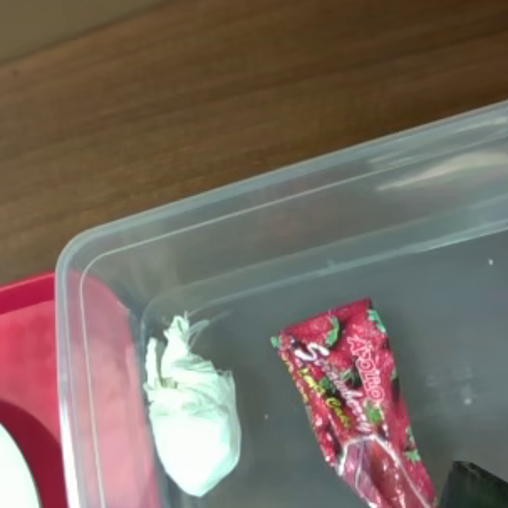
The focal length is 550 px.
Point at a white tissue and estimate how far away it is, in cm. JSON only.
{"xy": [190, 389], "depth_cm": 27.4}
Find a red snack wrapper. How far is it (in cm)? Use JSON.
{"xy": [336, 352], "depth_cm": 28.1}
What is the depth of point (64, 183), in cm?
38.9
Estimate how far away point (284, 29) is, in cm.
39.1
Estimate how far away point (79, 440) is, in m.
0.21
